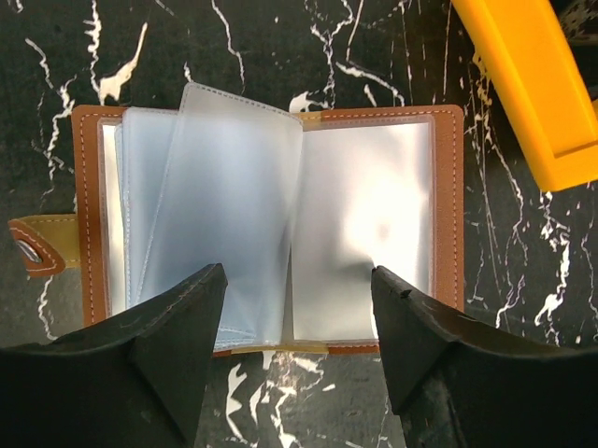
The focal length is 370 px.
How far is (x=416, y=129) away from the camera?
0.483 ft

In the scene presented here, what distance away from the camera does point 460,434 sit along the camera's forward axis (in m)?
0.070

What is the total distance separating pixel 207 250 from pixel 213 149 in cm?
4.0

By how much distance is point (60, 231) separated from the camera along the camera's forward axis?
0.452 feet

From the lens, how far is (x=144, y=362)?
75 mm

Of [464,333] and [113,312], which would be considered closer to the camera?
[464,333]

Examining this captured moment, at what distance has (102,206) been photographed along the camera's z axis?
136 millimetres

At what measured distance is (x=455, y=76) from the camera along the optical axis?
7.28 inches

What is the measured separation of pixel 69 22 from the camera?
143 mm

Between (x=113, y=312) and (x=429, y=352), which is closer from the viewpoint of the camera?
(x=429, y=352)

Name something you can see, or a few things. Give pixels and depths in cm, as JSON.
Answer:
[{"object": "card holder", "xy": [270, 215], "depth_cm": 14.9}]

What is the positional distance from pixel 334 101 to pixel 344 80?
1.1 centimetres

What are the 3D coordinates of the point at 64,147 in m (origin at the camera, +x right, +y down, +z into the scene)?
(-0.094, -0.032, 0.143)

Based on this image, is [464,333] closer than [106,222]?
Yes

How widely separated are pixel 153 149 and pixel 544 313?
0.713 ft

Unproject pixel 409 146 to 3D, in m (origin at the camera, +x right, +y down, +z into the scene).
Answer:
(0.044, -0.033, 0.148)

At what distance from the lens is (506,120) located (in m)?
0.193

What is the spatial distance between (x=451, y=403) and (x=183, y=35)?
163 mm
